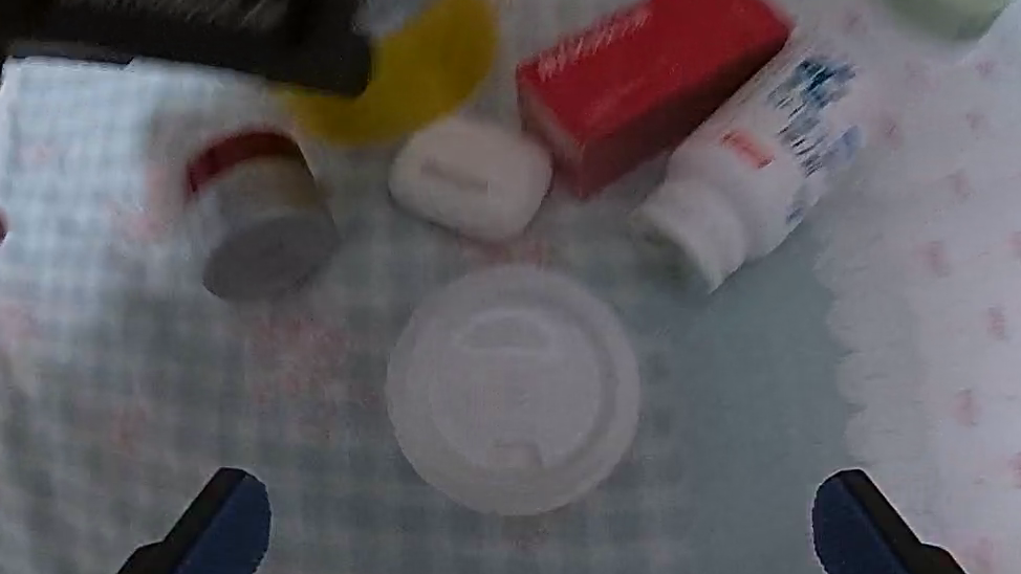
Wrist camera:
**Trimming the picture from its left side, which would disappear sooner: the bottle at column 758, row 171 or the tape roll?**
the tape roll

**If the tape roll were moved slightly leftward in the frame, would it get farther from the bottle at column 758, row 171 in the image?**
yes

